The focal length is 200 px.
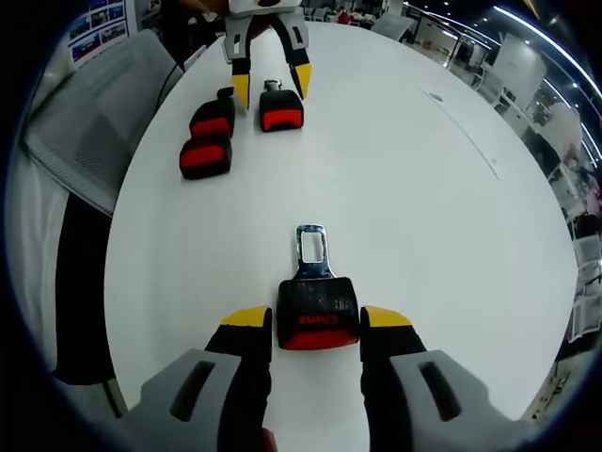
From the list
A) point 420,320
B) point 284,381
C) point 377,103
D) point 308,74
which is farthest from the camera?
point 377,103

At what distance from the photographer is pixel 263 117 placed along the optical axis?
19.5 cm

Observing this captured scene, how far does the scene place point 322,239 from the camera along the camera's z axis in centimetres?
15.7

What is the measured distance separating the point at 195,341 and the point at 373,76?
550 millimetres

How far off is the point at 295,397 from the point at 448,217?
0.232 m

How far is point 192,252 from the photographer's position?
0.146 m

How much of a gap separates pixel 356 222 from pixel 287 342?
11.3 centimetres

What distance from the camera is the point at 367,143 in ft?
0.749

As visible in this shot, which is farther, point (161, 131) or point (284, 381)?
point (161, 131)

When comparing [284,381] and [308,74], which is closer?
[284,381]

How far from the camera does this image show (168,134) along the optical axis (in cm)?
21.4

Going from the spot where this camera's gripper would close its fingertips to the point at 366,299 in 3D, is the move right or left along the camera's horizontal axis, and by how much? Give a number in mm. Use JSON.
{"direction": "right", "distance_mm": 42}

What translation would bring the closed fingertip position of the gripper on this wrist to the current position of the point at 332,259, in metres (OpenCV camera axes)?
(0.016, -0.036, 0.030)

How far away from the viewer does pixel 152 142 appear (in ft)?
0.676

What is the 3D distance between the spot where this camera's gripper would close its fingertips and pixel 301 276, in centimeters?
3.0

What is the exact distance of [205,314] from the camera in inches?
4.93

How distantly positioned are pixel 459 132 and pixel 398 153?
25.6 centimetres

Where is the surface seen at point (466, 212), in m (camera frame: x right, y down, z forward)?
(0.206, -0.018, 0.198)

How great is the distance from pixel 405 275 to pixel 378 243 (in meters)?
0.038

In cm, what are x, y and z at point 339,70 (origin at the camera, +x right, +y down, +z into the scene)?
(7.2, -34.9, 34.3)

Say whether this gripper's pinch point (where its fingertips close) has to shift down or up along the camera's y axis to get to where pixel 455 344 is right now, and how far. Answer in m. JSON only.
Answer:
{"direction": "down", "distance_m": 0.050}

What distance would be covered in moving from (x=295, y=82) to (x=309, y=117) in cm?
5.4

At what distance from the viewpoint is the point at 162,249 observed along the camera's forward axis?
0.469 feet

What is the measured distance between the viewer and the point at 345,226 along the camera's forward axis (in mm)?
170

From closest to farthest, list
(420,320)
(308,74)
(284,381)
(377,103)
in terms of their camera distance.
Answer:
(284,381)
(420,320)
(308,74)
(377,103)

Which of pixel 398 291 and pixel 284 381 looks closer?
pixel 284 381

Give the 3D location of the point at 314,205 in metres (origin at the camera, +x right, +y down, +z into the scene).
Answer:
(0.007, -0.018, 0.177)
